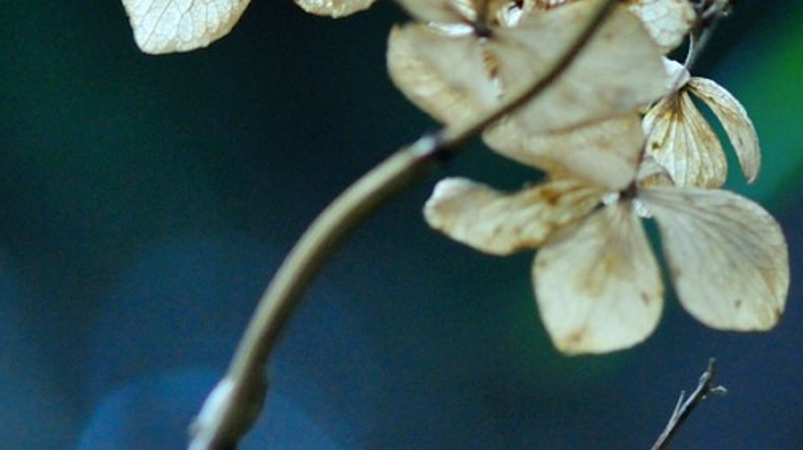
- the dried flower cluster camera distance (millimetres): 134
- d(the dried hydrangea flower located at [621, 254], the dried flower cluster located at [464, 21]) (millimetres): 23
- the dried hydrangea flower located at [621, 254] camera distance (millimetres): 139
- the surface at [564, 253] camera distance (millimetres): 139
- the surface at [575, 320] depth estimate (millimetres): 139
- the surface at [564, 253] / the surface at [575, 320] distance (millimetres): 5
